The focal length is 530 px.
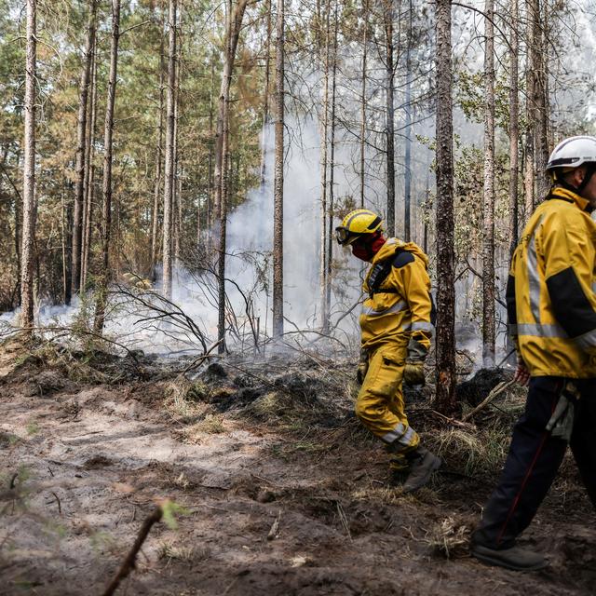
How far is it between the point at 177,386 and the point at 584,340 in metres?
5.04

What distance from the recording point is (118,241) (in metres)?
22.2

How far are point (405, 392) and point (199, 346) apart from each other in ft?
18.2

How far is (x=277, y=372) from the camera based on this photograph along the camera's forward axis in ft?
25.0

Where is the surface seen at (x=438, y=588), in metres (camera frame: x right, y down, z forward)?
(0.66, 1.37, 2.50)

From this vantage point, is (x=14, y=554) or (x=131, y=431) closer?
(x=14, y=554)

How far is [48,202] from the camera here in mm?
24234

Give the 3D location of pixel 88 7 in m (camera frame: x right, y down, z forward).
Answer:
(-6.59, -9.15, 16.67)

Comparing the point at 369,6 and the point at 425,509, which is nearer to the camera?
the point at 425,509

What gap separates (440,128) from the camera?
4.93 meters

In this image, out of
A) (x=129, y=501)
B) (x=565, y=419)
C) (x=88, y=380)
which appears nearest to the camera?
(x=565, y=419)

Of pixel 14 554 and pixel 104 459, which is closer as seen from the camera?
pixel 14 554

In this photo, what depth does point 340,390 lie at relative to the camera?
265 inches

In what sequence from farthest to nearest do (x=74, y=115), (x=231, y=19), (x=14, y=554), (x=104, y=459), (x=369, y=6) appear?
(x=74, y=115), (x=231, y=19), (x=369, y=6), (x=104, y=459), (x=14, y=554)

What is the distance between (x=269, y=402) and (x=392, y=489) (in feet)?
8.01

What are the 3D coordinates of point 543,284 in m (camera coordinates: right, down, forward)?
(1.26, -0.07, 2.72)

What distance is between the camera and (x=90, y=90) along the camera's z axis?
20078 mm

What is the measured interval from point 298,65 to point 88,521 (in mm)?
11339

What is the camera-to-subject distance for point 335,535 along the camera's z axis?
3096 millimetres

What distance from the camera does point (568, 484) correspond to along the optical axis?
404 cm

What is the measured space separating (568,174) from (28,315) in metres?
9.77

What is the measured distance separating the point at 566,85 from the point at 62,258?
67.4ft

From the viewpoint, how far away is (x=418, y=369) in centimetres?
377
